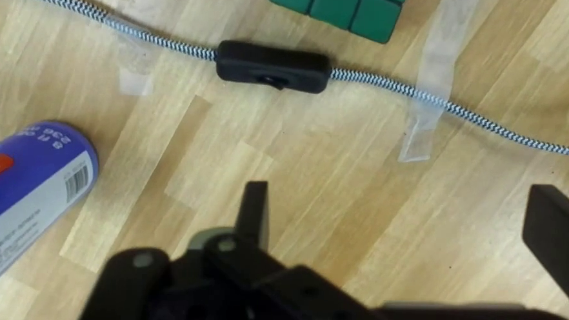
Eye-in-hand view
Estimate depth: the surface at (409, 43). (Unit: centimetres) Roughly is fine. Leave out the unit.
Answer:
25
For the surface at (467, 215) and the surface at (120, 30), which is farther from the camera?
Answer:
surface at (467, 215)
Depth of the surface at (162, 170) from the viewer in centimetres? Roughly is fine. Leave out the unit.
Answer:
28
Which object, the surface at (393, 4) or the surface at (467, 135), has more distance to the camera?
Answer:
surface at (467, 135)
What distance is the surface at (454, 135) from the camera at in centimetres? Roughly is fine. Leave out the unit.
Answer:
27
